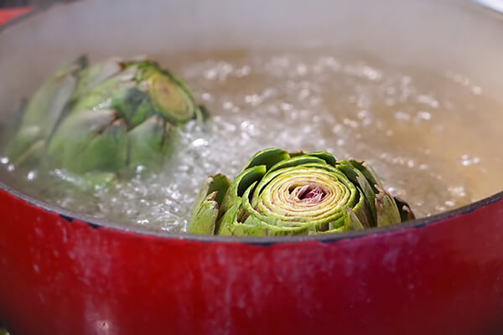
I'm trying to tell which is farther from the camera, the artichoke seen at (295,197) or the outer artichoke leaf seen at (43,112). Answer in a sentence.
My answer is the outer artichoke leaf.
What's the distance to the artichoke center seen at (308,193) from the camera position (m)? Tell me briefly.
Approximately 0.42 m.
